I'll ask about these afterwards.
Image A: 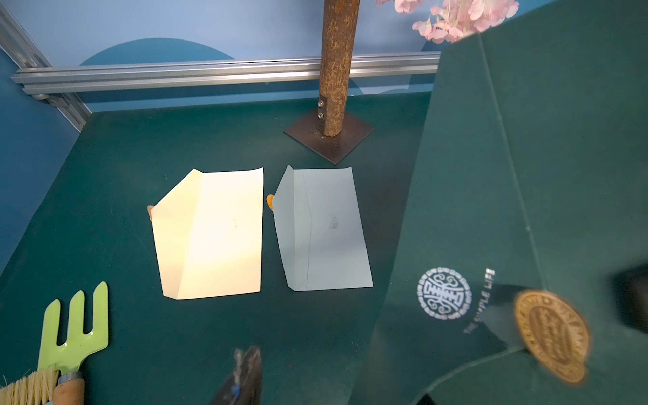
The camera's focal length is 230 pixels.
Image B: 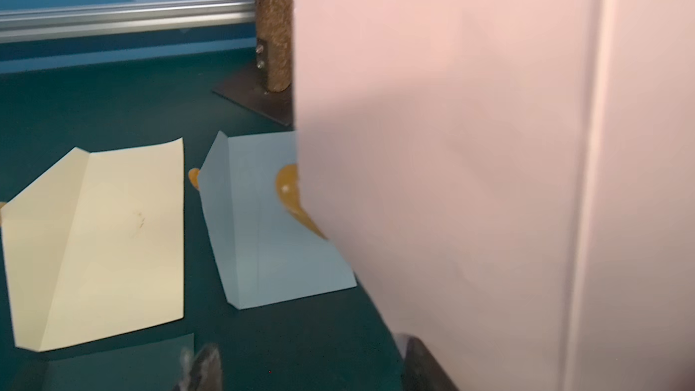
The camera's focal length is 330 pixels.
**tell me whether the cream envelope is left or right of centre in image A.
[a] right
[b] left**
[b]

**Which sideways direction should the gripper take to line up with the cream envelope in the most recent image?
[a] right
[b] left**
[b]

